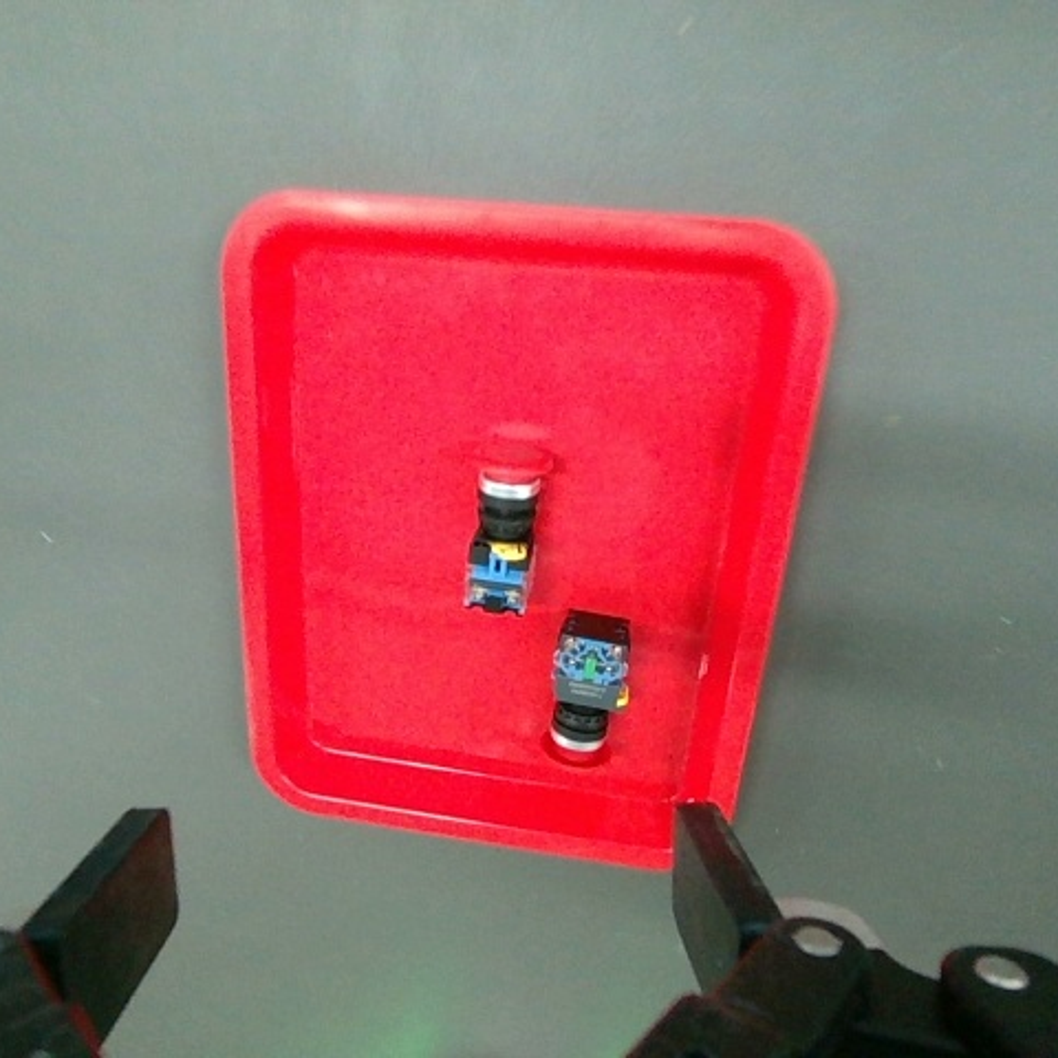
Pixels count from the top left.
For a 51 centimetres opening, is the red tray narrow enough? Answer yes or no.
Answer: Yes.
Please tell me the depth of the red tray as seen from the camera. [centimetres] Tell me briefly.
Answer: The camera is 40.7 centimetres from the red tray.
